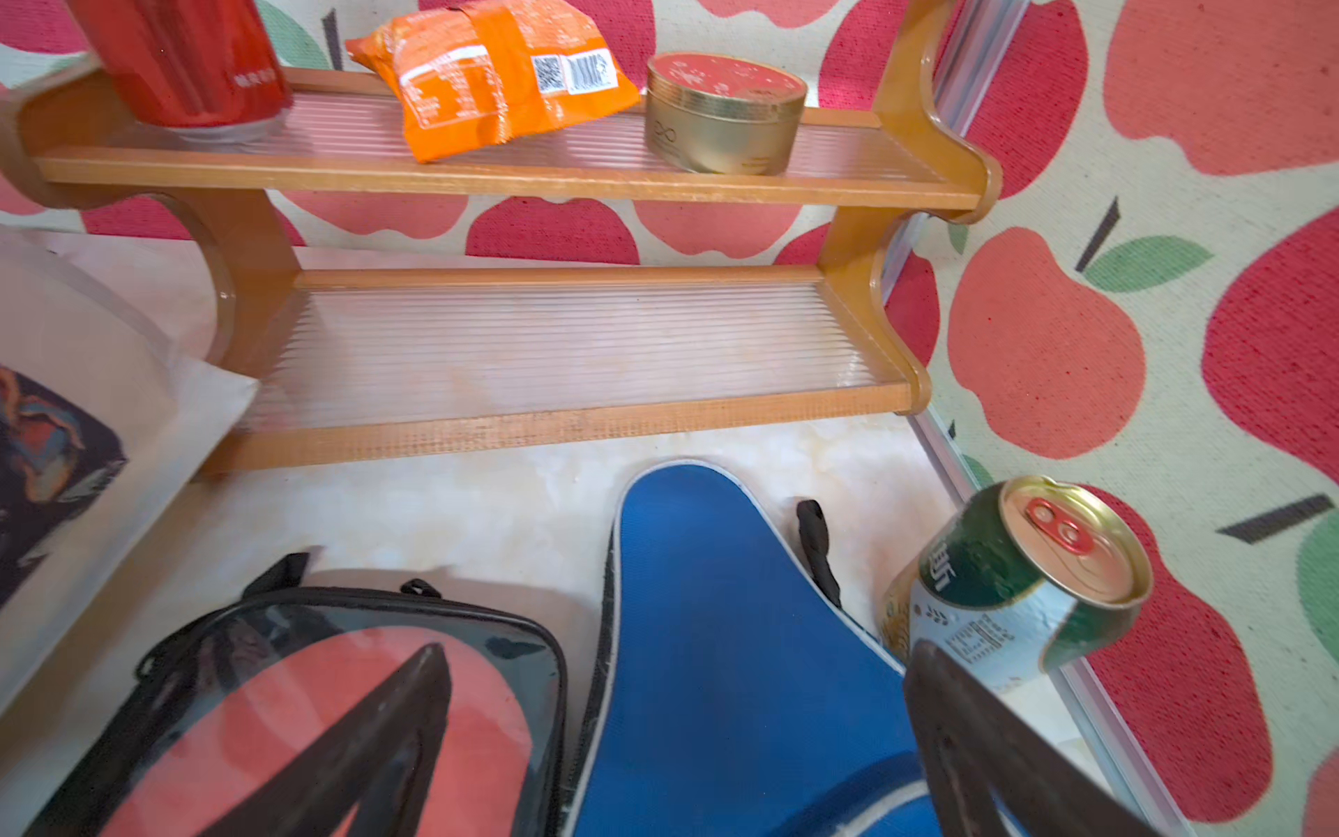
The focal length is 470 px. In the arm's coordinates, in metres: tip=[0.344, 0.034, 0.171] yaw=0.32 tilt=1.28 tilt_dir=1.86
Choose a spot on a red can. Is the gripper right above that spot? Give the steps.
Red can: pixel (182, 57)
Where the gripper would land: (636, 800)
Gap right in the image: about -0.228 m
Gap up in the image: about 0.215 m
Image right, in the arm's axes = (cos(yaw), sin(yaw)) = (cos(0.32), sin(0.32)) = (0.949, 0.315)
Image up, in the arm's axes = (-sin(yaw), cos(yaw)) = (-0.315, 0.949)
Move = gap right * image right + gap up * image up = -0.228 * (0.949, 0.315) + 0.215 * (-0.315, 0.949) = (-0.284, 0.132) m
Goal = tip + move = (0.344, 0.034) + (-0.284, 0.132) = (0.060, 0.166) m
Distance to move = sqrt((-0.284)^2 + 0.132^2) = 0.313 m
Lined up (within 0.02 m)? 0.313 >= 0.02, so no
